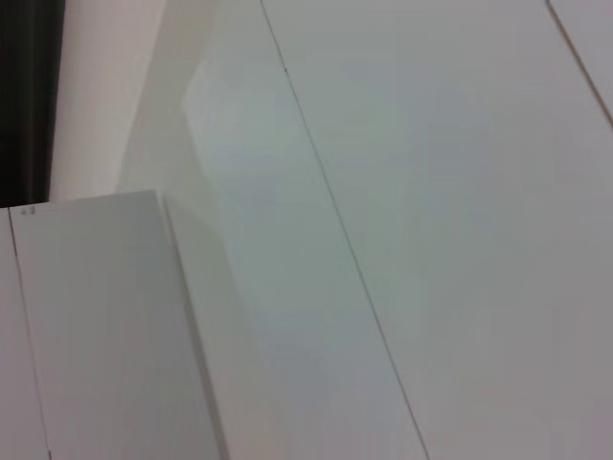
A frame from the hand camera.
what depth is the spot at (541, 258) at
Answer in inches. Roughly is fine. The z-distance from the camera to the spot at (541, 258) is 20 in.
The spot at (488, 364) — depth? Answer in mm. The spot at (488, 364) has a depth from the camera of 574 mm.
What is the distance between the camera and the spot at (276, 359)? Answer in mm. Measured from the camera, the spot at (276, 359) is 985 mm away.
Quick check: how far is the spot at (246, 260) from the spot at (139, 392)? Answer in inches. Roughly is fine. distance from the spot at (246, 260) to the spot at (139, 392) is roughly 19 in
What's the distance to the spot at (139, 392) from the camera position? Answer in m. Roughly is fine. From the viewpoint of this photo, the spot at (139, 392) is 1.31 m away.
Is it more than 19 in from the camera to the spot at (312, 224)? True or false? true
